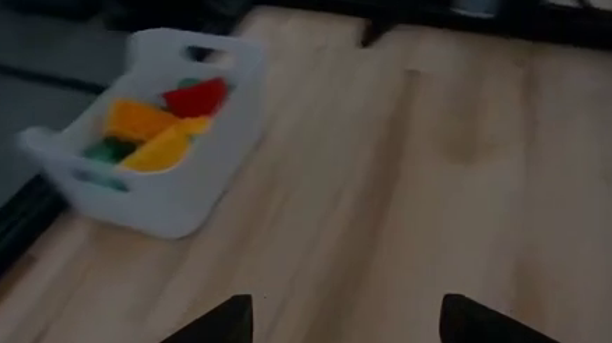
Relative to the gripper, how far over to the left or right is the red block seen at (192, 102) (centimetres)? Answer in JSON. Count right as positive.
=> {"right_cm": -12.8}
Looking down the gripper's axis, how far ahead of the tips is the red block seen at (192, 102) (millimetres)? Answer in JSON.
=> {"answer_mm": 364}
